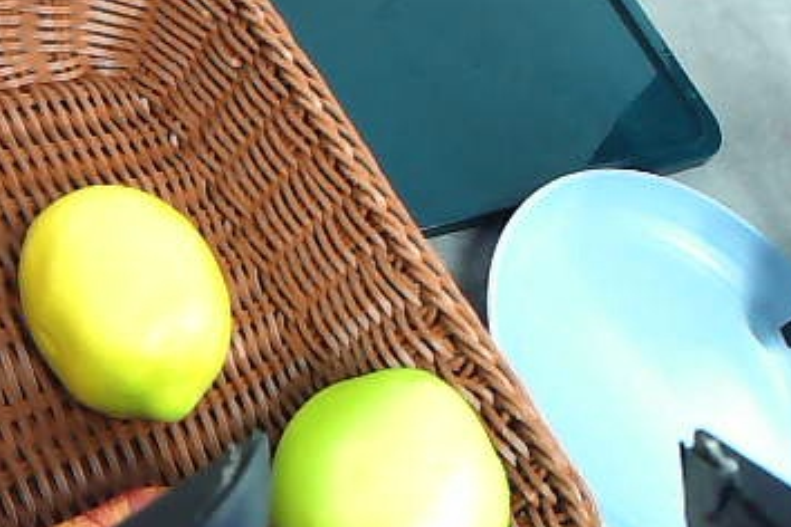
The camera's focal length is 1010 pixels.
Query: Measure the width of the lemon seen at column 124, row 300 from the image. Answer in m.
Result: ~0.060 m
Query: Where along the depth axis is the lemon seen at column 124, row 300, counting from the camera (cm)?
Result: ~28.9 cm
